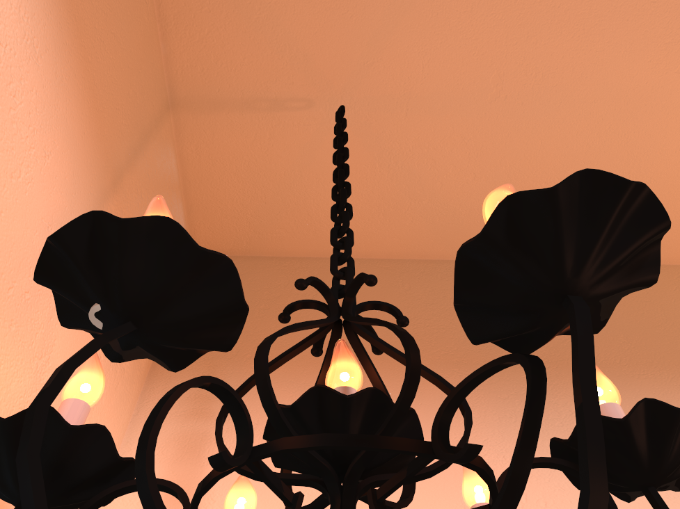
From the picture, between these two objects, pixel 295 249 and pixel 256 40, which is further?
pixel 295 249

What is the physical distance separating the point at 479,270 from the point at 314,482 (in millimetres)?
236

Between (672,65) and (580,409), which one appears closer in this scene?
(580,409)

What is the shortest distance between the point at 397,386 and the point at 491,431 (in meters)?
0.19

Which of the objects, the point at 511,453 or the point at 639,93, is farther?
the point at 639,93

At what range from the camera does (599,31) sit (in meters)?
1.22

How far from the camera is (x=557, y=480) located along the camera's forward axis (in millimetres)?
993

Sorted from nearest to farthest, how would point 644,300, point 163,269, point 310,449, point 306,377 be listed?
point 163,269 → point 310,449 → point 306,377 → point 644,300

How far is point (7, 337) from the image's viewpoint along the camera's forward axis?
0.65 m

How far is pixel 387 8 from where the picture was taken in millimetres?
1197

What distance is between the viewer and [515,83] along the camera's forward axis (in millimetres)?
1278

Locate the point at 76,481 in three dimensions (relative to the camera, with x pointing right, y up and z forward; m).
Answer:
(-0.21, -0.18, 0.48)

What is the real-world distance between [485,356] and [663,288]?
1.76 feet

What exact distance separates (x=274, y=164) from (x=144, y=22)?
1.29 ft

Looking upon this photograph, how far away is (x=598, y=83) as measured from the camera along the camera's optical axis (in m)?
1.28

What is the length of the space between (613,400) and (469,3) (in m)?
0.88

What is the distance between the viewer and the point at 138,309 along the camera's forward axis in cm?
37

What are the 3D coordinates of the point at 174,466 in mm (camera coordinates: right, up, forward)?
(-270, -347, 992)

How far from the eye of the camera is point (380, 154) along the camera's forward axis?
4.49 ft

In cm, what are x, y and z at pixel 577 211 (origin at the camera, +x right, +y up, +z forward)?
(14, 2, 36)

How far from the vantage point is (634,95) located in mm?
1293

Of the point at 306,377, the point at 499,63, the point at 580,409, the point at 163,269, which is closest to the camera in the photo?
the point at 580,409

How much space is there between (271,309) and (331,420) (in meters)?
0.87
